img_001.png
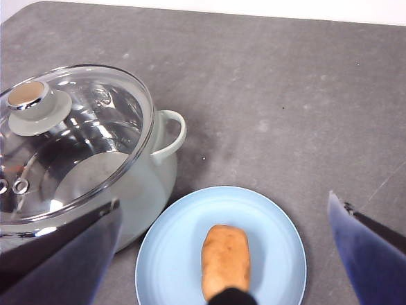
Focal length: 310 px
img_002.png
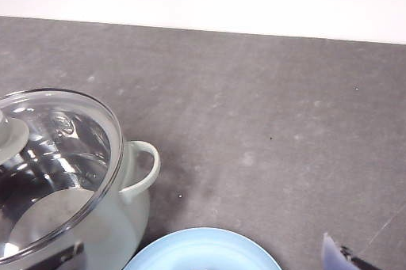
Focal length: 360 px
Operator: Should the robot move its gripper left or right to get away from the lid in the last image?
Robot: Right
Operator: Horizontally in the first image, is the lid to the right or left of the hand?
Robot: Left
